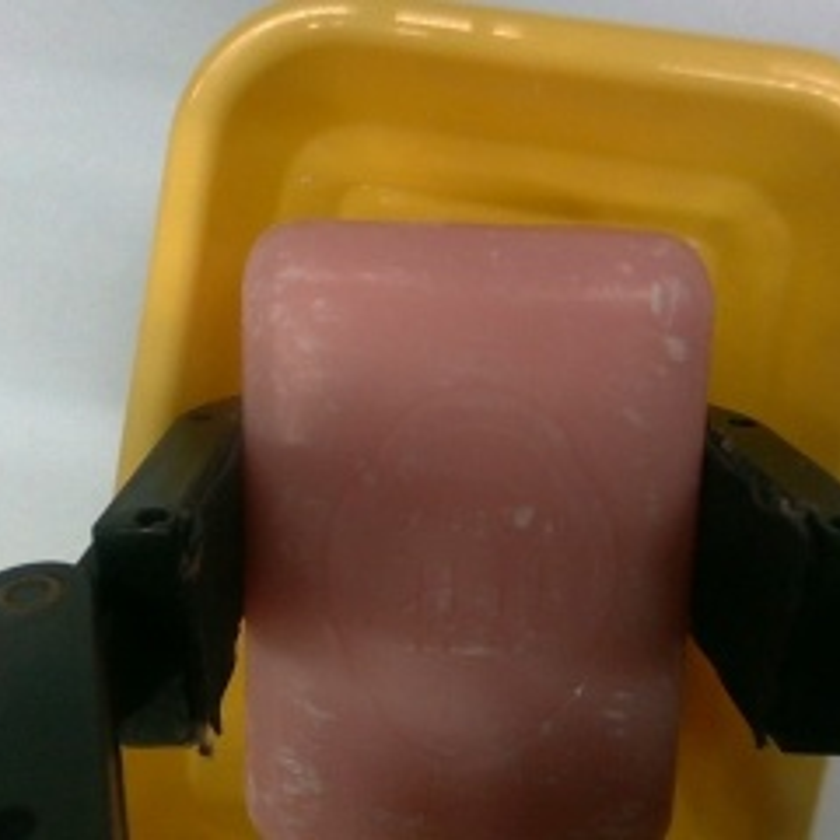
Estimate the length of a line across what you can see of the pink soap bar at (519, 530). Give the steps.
Actual size ≈ 4.4 cm
Endpoints: (250, 530), (691, 530)
Apparent size = 691 − 250 = 441 px
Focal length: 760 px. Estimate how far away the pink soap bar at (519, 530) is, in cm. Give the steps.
Distance from the camera = focal length × actual size / apparent size = 760 × 4.4 / 441 = 7.6 cm
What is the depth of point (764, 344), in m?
0.107
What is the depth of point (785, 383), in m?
0.097
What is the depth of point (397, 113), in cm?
10.3
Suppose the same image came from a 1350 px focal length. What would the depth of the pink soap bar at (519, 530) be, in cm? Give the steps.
Distance from the camera = focal length × actual size / apparent size = 1350 × 4.4 / 441 = 13.5 cm
